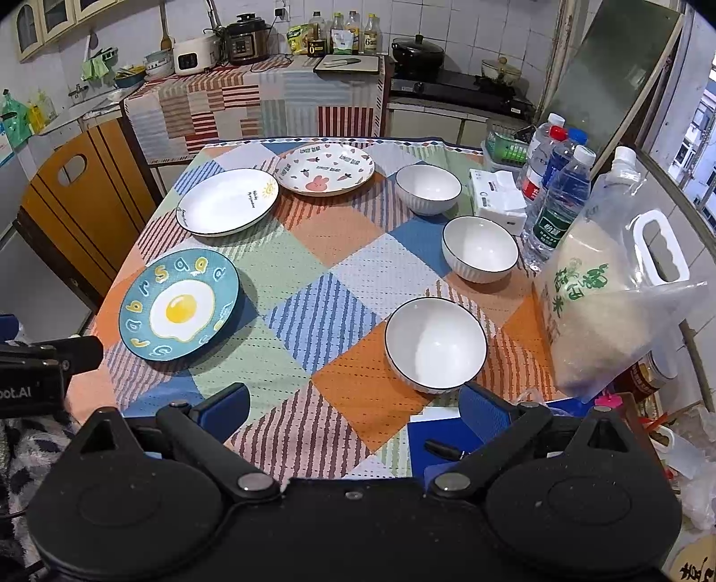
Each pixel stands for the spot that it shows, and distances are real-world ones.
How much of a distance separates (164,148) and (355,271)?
1.609 meters

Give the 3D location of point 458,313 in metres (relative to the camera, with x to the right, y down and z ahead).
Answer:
(0.130, 0.001, 0.396)

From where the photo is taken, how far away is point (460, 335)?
400 millimetres

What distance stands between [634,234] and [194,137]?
178.3 centimetres

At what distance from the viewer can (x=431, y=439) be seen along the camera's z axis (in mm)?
348

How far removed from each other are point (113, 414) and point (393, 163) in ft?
2.374

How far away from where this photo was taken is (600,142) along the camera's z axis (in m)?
0.696

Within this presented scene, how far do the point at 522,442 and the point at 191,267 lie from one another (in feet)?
1.716

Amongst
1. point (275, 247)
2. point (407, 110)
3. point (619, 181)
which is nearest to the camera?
point (619, 181)

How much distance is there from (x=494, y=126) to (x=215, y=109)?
1.304 meters

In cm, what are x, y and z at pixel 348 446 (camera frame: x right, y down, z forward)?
(-0.4, 14.9, 35.2)

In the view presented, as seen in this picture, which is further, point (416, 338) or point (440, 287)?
point (440, 287)

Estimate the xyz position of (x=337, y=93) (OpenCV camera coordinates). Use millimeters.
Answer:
(-65, -953, 1232)

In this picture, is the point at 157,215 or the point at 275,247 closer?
the point at 275,247

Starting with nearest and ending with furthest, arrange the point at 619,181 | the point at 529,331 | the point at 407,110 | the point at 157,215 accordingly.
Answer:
the point at 619,181 < the point at 529,331 < the point at 157,215 < the point at 407,110

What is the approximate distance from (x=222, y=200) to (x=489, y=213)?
502 millimetres

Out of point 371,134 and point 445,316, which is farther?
point 371,134

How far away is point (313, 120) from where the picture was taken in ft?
4.431

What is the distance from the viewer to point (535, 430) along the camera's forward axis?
7.4cm

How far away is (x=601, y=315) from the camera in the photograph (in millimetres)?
299

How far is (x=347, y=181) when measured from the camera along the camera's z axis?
62.6cm

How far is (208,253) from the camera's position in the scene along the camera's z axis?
48.5cm

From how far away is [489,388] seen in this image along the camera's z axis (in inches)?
15.31
